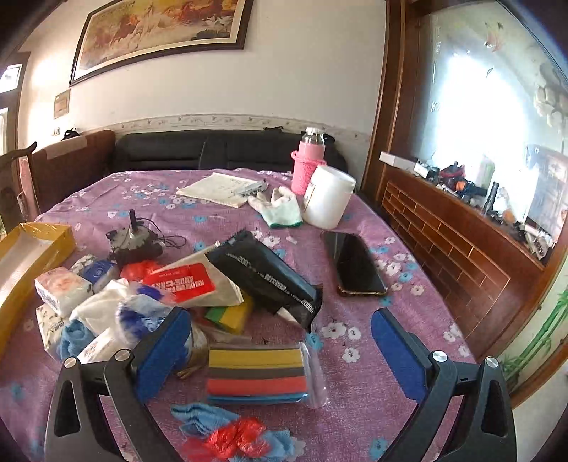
Operator: is pixel (x=354, y=91) nearer to camera compared to pixel (x=283, y=244)
Robot: nope
Operator: Give the depth of pixel (x=177, y=132) relative to the camera. Answer in meters. Number only.
Robot: 1.38
Operator: Work out how far pixel (x=335, y=127) is from the camera's viewpoint. Answer in meters. Number only.
Robot: 1.58
